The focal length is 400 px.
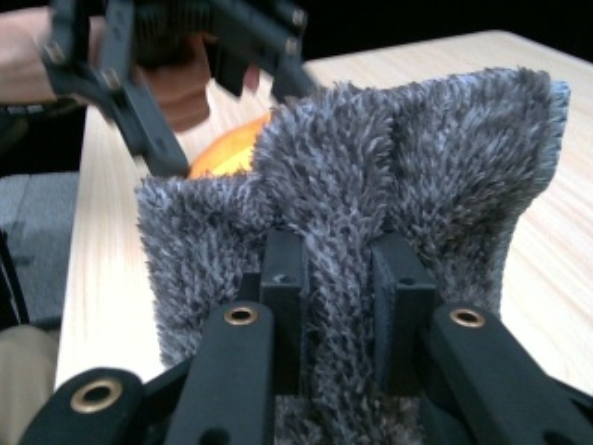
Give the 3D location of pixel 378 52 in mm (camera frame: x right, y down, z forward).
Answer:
(115, -238, 564)

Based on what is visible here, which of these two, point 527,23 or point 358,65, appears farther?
point 527,23

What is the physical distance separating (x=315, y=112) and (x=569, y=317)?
0.222 meters

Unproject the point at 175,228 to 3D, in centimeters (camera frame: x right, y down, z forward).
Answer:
(-2.7, 0.1, 9.0)

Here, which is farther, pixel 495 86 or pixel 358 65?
pixel 358 65

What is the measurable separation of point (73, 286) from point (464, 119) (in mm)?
260

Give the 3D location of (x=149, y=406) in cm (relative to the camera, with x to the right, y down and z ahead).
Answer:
(-2.4, 3.1, 6.6)

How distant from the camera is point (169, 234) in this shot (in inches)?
3.57

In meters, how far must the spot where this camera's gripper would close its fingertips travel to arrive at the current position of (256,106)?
0.369

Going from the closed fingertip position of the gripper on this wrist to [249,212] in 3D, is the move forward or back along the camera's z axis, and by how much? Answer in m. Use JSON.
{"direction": "back", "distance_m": 0.021}

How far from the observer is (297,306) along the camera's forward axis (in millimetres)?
75

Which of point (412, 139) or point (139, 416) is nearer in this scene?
point (139, 416)

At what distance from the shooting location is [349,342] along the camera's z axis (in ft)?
0.287

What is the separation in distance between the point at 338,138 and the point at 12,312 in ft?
1.815

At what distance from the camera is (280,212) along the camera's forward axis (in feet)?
0.304

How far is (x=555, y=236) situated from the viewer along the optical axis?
0.914 feet

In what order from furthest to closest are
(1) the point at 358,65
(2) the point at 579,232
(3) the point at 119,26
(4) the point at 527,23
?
1. (4) the point at 527,23
2. (1) the point at 358,65
3. (2) the point at 579,232
4. (3) the point at 119,26

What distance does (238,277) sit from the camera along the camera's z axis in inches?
3.78

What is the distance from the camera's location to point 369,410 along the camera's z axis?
9.1 centimetres

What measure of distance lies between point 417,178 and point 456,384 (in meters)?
0.048

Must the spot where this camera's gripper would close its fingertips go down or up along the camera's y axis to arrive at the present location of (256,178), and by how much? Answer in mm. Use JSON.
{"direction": "up", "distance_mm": 19}

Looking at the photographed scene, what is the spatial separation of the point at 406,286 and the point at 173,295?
0.054m

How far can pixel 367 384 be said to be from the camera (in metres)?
0.089

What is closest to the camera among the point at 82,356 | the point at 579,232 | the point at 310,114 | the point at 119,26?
the point at 310,114

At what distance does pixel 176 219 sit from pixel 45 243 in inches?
56.62

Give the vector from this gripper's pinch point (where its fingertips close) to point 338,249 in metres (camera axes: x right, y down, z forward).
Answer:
(0.002, -0.003, -0.023)

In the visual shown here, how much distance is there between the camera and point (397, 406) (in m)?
0.092
